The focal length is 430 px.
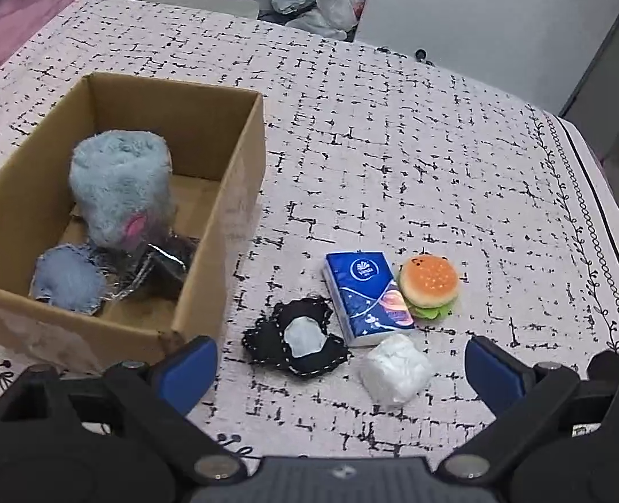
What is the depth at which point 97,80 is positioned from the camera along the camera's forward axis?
0.29 m

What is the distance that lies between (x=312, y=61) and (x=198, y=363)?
0.53 metres

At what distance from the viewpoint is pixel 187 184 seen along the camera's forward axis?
13.81 inches

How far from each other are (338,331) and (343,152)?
0.707 feet

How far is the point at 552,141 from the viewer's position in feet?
1.85

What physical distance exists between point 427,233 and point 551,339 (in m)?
0.16

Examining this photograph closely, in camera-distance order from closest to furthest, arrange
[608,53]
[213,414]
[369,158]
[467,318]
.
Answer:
[213,414]
[467,318]
[369,158]
[608,53]

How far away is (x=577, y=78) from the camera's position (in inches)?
53.74

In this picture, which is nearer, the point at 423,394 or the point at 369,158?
the point at 423,394

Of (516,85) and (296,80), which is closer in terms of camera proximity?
(296,80)

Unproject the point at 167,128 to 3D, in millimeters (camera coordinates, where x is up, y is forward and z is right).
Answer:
(98, 320, -115)

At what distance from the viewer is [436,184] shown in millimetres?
447

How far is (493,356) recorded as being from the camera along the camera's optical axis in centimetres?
11.3

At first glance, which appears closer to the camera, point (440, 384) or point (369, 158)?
point (440, 384)

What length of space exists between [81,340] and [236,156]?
0.13 meters

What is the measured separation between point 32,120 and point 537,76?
1681 mm

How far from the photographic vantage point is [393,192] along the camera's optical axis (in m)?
0.42

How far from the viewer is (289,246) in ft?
1.14

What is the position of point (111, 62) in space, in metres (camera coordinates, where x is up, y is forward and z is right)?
(0.246, 0.482, -0.267)

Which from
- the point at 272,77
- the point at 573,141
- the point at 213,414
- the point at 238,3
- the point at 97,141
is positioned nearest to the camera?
the point at 213,414

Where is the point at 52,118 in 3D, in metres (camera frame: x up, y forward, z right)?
(0.094, 0.258, -0.188)

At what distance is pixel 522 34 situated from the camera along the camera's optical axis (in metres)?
1.30

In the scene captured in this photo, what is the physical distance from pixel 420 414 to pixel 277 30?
57.4 centimetres
